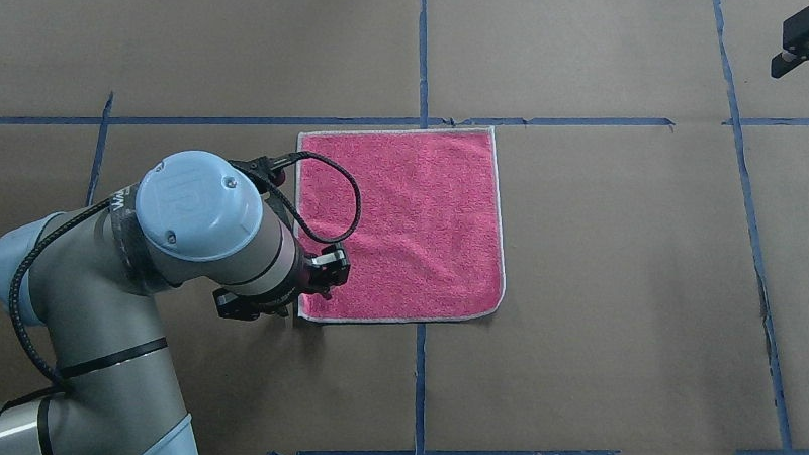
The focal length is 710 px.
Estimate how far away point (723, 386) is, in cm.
78.6
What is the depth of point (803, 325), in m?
0.81
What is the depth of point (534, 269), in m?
0.83
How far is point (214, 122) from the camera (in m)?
0.90
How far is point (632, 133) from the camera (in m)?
0.89
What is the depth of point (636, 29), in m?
0.95
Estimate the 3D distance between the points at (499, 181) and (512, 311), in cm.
16.2
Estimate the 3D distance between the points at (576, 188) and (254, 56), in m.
0.45
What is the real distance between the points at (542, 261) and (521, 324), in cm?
7.9
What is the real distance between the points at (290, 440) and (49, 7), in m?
0.66
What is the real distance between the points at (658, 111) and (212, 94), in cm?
57.0
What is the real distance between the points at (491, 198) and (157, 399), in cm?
46.3
